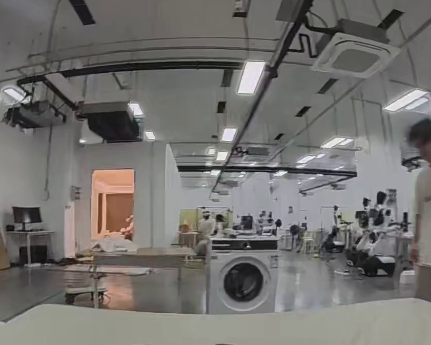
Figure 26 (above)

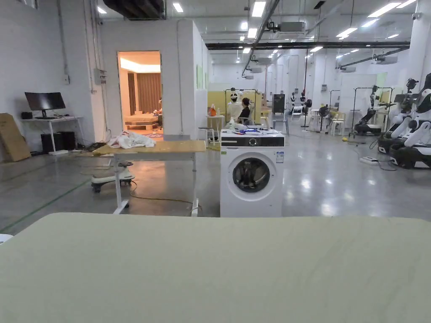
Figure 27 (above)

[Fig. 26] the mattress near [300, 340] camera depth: 0.88 m
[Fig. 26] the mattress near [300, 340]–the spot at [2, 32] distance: 7.89 m
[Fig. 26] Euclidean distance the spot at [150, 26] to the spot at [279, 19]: 2.87 m
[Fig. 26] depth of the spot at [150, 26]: 6.13 m
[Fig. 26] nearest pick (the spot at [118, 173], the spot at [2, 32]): the spot at [2, 32]
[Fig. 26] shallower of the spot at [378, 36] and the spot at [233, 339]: the spot at [233, 339]
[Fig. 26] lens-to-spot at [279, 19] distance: 5.95 m
